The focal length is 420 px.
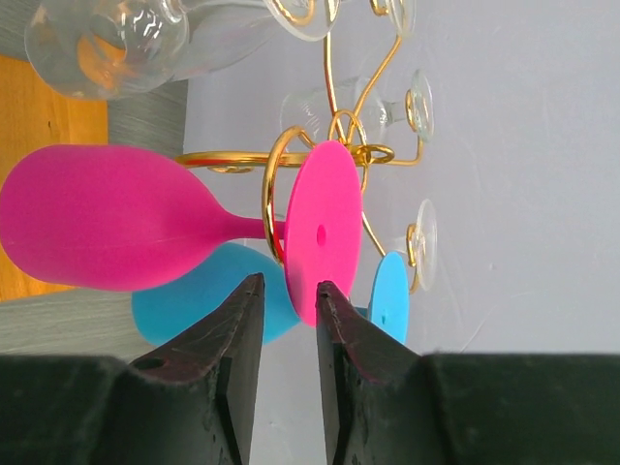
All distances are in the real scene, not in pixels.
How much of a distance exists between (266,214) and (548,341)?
365 mm

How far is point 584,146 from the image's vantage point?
39.2 cm

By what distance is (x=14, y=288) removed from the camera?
0.36 m

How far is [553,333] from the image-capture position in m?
0.40

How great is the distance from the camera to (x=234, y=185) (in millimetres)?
564

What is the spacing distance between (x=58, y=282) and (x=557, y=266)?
0.41m

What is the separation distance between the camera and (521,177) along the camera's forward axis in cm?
41.5

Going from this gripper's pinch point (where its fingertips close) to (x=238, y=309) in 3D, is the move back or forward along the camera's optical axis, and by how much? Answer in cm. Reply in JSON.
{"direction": "back", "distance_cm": 4.5}

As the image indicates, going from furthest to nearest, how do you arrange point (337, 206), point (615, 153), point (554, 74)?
point (554, 74)
point (615, 153)
point (337, 206)

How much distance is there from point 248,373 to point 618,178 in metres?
0.41

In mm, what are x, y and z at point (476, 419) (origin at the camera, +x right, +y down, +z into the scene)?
(12, 14, 31)

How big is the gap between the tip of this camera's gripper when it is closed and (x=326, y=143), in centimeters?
5.5

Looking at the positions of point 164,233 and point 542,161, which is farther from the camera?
point 542,161

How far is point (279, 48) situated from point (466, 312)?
0.39m

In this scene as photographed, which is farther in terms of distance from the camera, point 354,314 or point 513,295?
point 513,295

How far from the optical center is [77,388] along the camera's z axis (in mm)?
32

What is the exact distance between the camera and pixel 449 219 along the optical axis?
1.459ft

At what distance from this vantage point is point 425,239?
12.98 inches

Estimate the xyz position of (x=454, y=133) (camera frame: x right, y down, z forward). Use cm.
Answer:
(15.2, -10.5, 44.6)

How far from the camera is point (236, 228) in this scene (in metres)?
0.20

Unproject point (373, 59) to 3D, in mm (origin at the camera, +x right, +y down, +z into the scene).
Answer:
(74, -202, 491)

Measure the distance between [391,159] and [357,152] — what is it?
0.02 meters

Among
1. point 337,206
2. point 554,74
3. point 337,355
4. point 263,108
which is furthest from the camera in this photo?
point 263,108

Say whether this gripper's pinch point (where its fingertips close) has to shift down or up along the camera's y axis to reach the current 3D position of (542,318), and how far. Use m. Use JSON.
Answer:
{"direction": "down", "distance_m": 0.064}

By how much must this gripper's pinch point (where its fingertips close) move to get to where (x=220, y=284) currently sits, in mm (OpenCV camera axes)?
(-48, 15, 113)

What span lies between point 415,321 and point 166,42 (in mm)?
361

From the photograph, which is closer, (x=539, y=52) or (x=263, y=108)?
(x=539, y=52)
